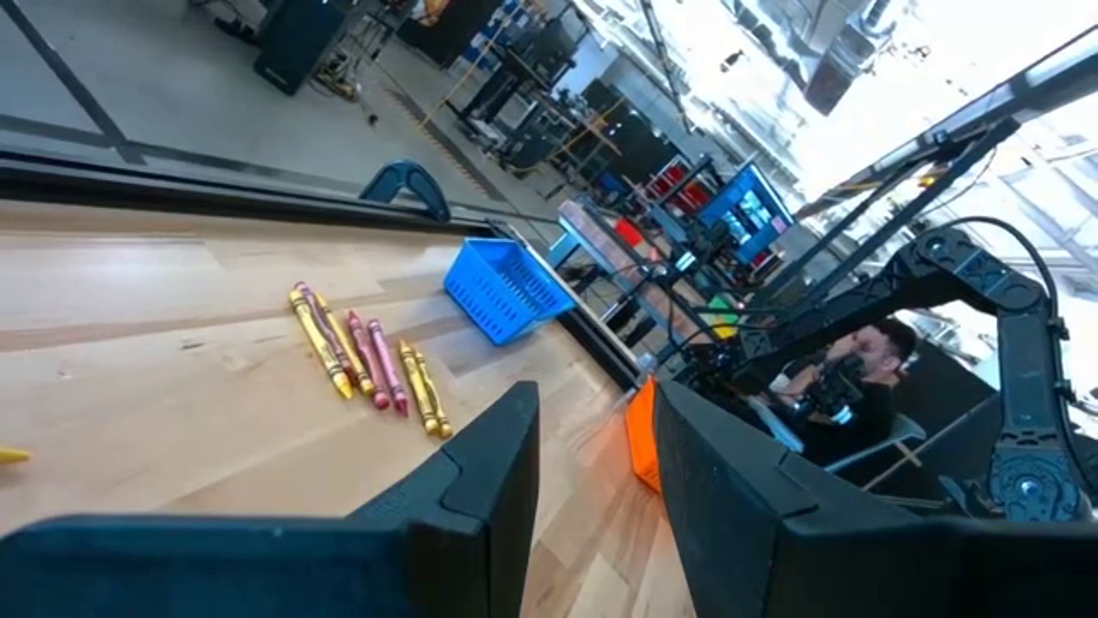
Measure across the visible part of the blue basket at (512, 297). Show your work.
Physical size ≈ 10.9 cm
Edge pixels: (463, 245), (538, 325)
Apparent size = √((538 − 463)² + (325 − 245)²) = 110 px
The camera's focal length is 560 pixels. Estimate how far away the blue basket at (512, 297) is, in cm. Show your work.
Depth = focal length × physical size ÷ apparent size = 560 × 10.9 ÷ 110 = 55.5 cm
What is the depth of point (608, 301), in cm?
215.4
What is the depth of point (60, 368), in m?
0.237
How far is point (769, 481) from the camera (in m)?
0.066
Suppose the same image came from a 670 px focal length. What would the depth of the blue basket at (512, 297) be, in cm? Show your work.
Depth = focal length × physical size ÷ apparent size = 670 × 10.9 ÷ 110 = 66.4 cm
